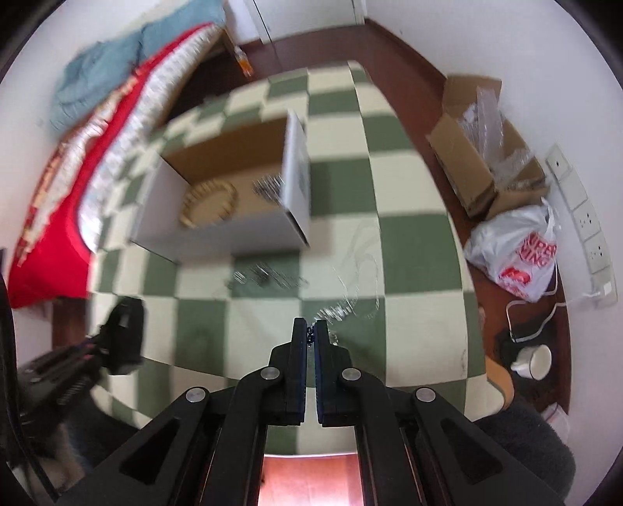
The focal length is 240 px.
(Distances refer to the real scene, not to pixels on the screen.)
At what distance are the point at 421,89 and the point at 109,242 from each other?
4.383 feet

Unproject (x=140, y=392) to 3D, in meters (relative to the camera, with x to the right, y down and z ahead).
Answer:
(-0.222, 0.169, 0.222)

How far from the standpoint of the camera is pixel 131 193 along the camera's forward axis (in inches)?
13.67

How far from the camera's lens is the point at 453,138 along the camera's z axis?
53.8 cm

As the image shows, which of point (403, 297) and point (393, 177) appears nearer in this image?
point (403, 297)

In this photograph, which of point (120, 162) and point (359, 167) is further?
point (120, 162)

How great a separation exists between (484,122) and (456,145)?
0.566 feet

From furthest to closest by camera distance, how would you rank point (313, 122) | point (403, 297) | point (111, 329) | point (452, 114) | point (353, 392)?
point (452, 114) > point (313, 122) > point (403, 297) > point (111, 329) > point (353, 392)

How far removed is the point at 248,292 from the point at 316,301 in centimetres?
6.8

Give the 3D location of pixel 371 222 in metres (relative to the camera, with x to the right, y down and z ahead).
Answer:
(0.059, -0.041, 0.224)

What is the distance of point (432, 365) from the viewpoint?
0.565 ft

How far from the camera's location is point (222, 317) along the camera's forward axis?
0.749 feet

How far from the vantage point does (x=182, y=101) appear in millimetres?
1290

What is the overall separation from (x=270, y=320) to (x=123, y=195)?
407 millimetres

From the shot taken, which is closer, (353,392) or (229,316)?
(353,392)

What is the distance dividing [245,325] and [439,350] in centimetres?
18.0

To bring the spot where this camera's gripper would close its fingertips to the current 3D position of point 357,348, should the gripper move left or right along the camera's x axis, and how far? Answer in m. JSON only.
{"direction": "right", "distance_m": 0.039}

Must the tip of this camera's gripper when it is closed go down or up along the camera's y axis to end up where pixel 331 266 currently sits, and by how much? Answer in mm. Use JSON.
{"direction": "up", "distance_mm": 34}

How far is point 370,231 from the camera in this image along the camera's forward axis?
0.726ft

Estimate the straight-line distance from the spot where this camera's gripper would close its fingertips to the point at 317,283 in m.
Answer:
0.091

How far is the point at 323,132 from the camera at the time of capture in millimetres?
275

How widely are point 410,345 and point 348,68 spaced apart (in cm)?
44.5

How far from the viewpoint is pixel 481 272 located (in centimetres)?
56.3

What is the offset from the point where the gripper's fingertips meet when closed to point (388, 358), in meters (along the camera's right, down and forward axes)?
(0.065, 0.043, 0.054)

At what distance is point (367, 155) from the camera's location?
24.9 cm

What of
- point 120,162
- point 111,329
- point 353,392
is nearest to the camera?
point 353,392

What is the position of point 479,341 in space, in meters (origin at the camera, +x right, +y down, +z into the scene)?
(0.151, 0.070, 0.167)
